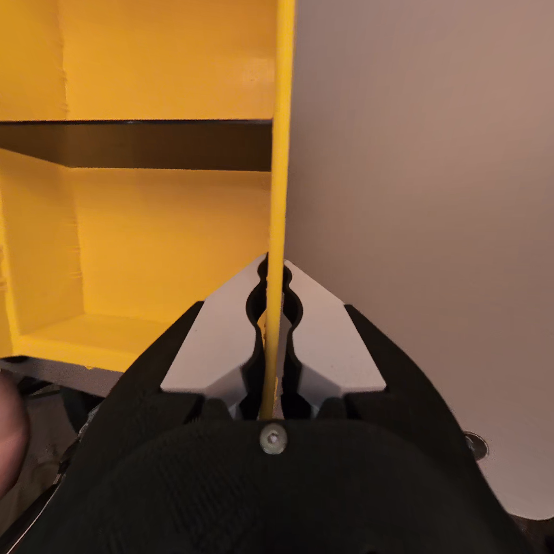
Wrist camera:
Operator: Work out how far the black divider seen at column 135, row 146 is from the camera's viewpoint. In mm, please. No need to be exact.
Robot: 149 mm.
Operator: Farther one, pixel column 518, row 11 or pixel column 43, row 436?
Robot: Pixel column 43, row 436.
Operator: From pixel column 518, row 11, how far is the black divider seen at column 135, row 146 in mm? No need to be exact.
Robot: 311 mm.
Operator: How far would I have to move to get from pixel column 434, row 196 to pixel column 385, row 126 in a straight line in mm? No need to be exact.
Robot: 82 mm.
